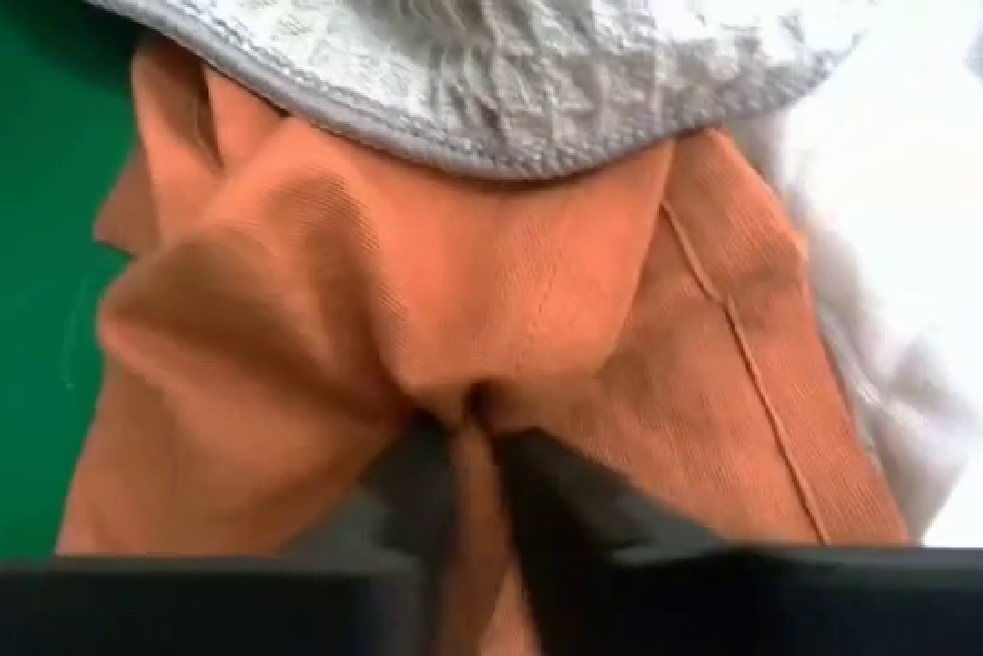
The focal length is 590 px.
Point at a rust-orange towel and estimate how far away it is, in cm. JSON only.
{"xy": [354, 285], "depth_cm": 9.2}
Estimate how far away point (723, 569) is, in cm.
4.1
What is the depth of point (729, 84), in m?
0.092
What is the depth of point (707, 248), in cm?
10.0
